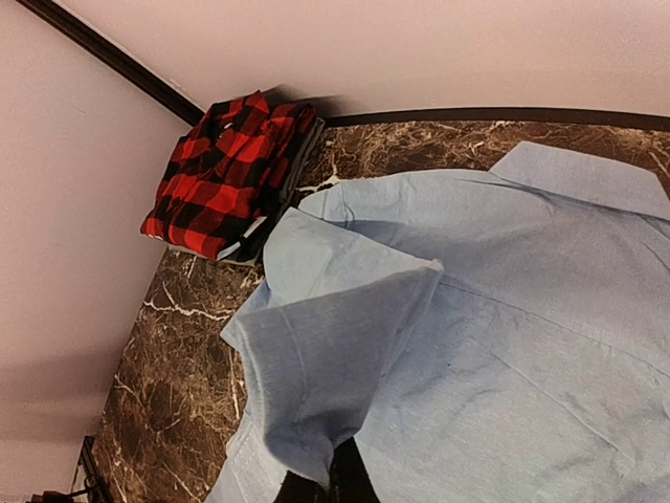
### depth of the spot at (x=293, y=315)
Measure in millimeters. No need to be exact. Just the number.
81

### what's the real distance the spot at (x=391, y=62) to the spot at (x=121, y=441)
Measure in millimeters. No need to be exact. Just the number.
690

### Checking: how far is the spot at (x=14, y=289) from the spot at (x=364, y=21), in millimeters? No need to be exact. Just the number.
677

